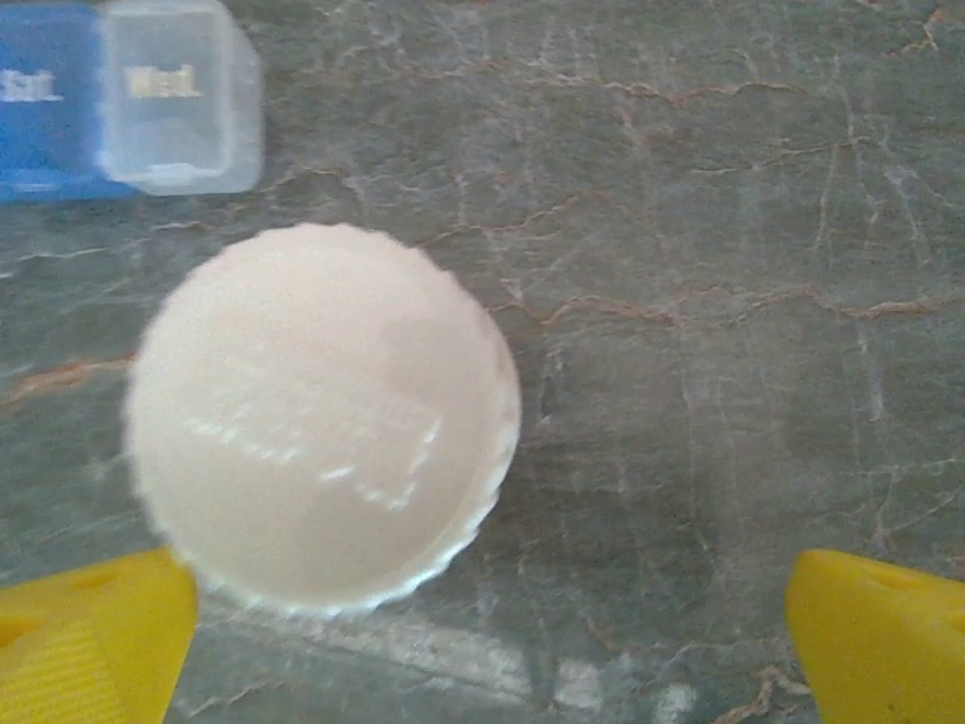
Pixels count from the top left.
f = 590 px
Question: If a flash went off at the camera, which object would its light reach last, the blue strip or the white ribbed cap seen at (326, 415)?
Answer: the blue strip

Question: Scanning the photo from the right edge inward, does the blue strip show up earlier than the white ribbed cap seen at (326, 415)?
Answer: no

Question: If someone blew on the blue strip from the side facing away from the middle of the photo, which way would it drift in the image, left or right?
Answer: right

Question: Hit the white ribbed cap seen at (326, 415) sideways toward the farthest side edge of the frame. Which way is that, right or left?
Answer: right

